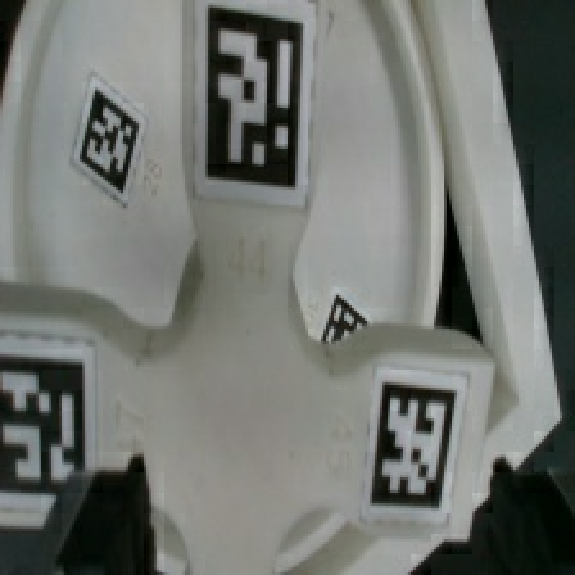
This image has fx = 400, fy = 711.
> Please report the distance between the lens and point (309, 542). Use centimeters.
22 cm
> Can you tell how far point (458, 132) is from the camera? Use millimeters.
186 mm
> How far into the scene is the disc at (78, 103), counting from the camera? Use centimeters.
18 cm
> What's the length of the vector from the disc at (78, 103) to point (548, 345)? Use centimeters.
23 cm
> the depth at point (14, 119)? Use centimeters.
17 cm
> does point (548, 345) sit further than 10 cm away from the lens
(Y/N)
Y
